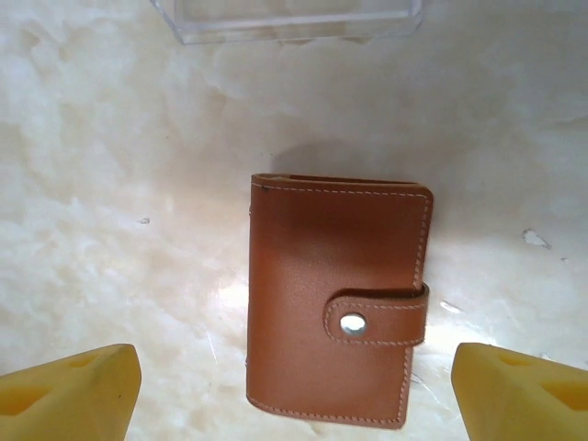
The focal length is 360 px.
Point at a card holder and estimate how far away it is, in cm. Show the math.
Position in the image: (340, 293)
Opposite edges: (332, 421), (342, 179)
Span in pixels = √((342 − 332)² + (421 − 179)²) = 242 px
Actual span ≈ 10.3 cm
Distance = focal length × actual span ÷ span in pixels = 360 × 10.3 ÷ 242 = 15.3 cm
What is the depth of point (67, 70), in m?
0.182
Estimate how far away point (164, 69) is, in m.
0.169
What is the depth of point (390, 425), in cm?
15.3
